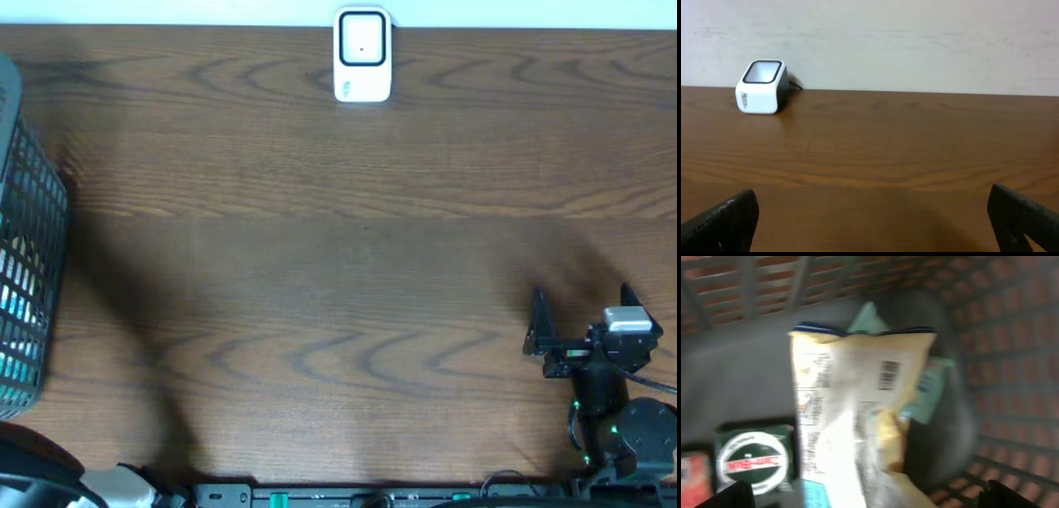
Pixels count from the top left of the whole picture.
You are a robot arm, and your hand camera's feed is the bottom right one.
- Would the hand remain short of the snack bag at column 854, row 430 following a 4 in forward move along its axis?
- yes
